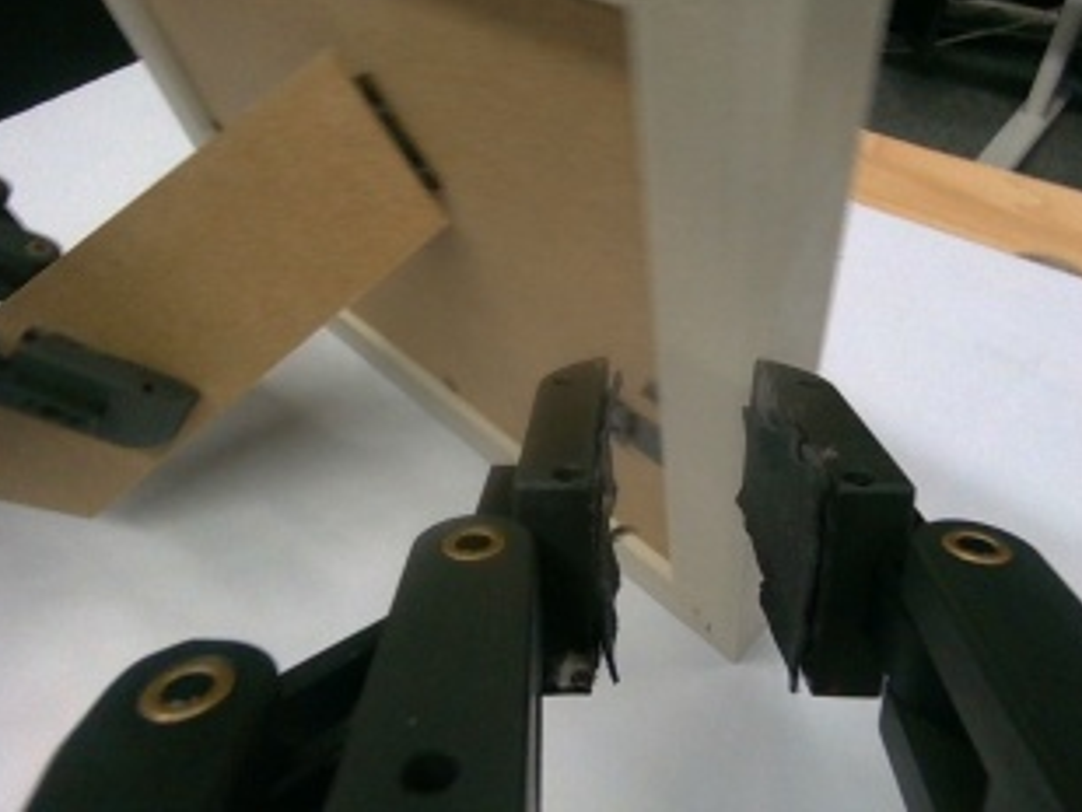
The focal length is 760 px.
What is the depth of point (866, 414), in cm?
27.2
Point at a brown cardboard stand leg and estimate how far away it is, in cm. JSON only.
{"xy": [292, 211], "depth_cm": 17.9}
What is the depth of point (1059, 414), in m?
0.267
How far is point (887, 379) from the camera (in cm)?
28.2
